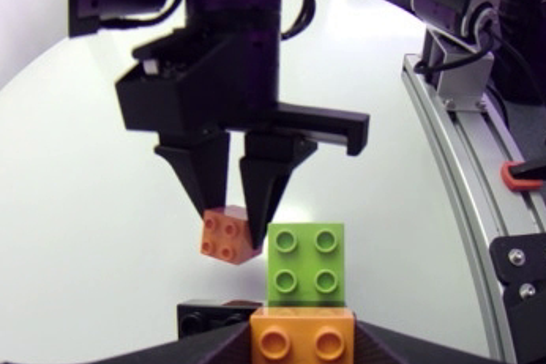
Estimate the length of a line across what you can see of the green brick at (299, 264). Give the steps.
Physical span ≈ 3.0 cm
Edge pixels: (269, 264), (343, 264)
Span in pixels = 343 - 269 = 74 px
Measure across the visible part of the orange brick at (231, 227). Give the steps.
Physical span ≈ 3.6 cm
Edge pixels: (231, 207), (231, 262)
Span in pixels = 262 - 207 = 55 px
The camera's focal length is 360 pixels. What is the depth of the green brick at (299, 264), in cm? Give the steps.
Depth = focal length × physical span / span in pixels = 360 × 3.0 / 74 = 14.6 cm
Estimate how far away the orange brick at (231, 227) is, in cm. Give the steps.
Depth = focal length × physical span / span in pixels = 360 × 3.6 / 55 = 23.6 cm
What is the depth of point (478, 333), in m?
0.251
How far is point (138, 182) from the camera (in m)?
0.357
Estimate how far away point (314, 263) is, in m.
0.144
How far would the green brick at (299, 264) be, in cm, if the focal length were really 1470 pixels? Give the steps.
Depth = focal length × physical span / span in pixels = 1470 × 3.0 / 74 = 59.6 cm
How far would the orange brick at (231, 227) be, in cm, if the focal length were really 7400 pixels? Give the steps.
Depth = focal length × physical span / span in pixels = 7400 × 3.6 / 55 = 484.4 cm
